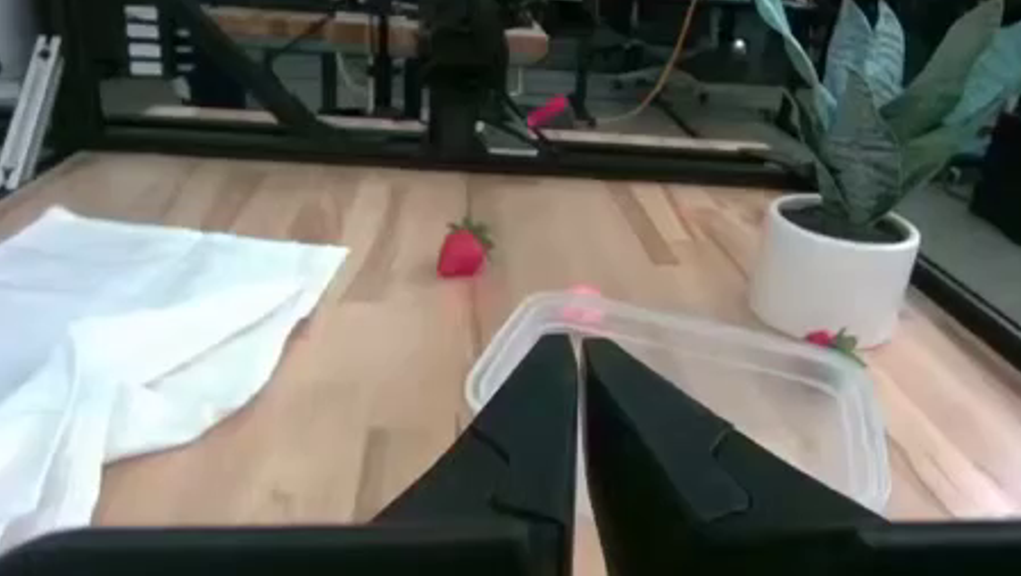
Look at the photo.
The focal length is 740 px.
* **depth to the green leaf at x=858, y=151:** 18 inches
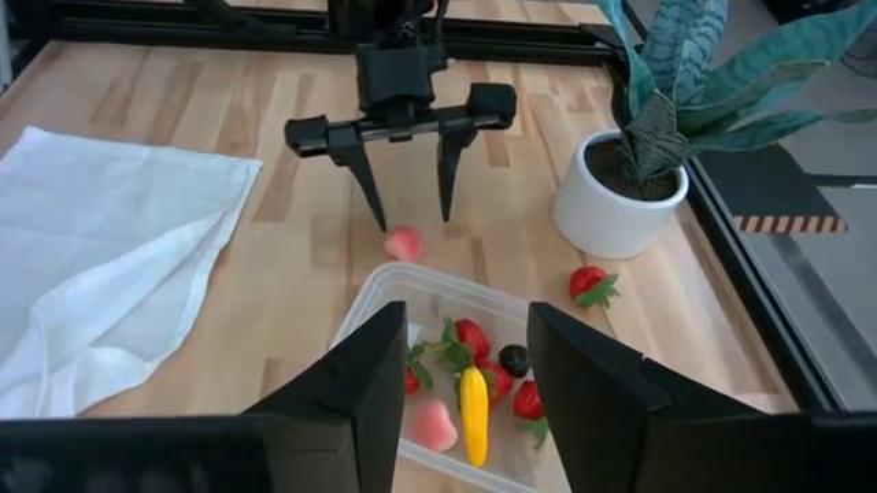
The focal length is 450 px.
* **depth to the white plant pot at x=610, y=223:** 15 inches
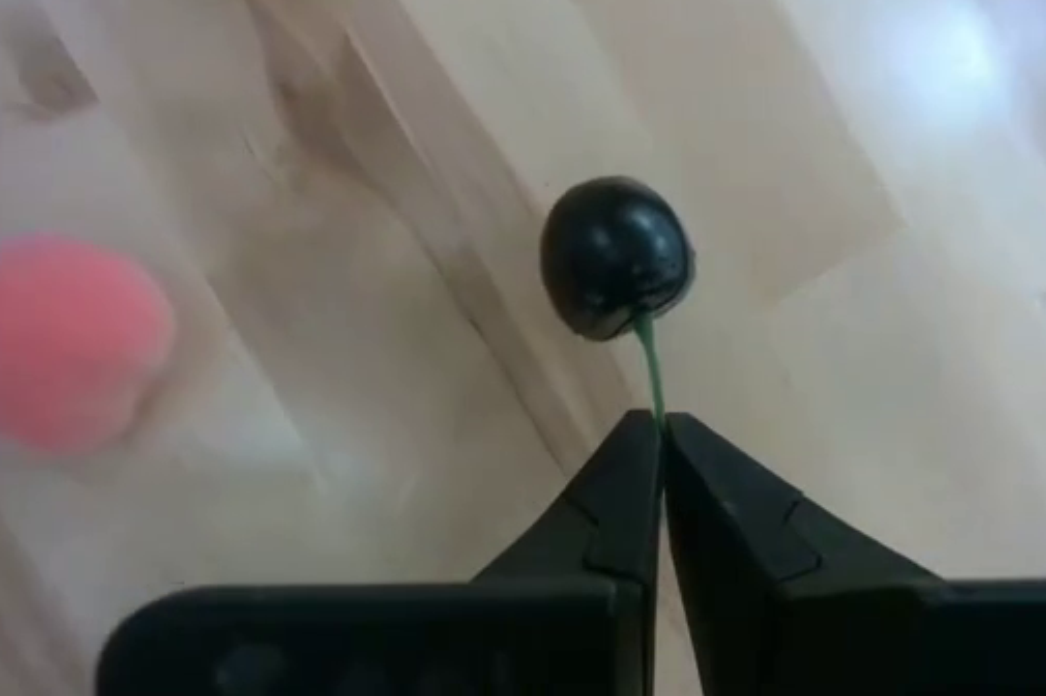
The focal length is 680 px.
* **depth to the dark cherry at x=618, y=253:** 5 inches
